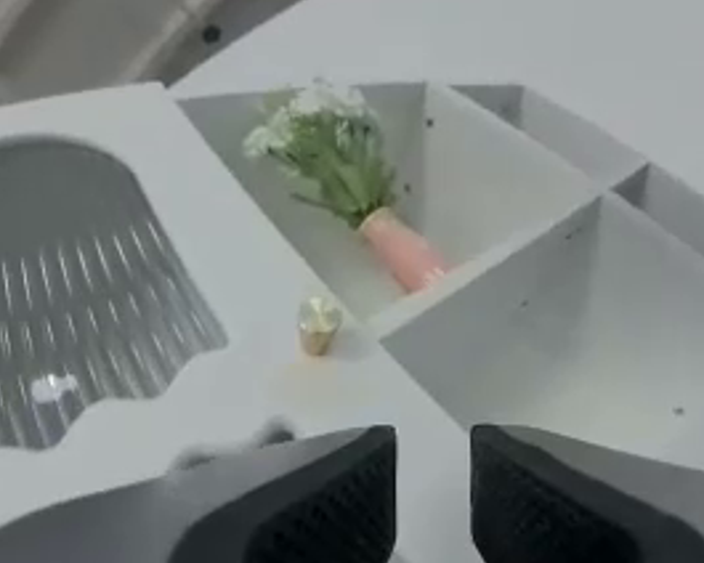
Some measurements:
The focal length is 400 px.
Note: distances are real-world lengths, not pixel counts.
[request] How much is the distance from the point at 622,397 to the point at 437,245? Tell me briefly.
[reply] I'd say 15 inches.
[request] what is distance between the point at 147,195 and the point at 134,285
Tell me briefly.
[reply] Straight line: 3 inches.
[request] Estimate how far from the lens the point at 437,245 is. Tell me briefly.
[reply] It's about 27 inches away.
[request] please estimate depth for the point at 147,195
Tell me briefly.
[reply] Maybe 10 inches.
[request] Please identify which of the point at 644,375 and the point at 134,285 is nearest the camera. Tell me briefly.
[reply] The point at 134,285 is closer to the camera.
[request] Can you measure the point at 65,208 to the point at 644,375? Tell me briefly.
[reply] Approximately 25 inches.
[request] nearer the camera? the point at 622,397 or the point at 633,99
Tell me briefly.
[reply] The point at 622,397 is nearer the lens.
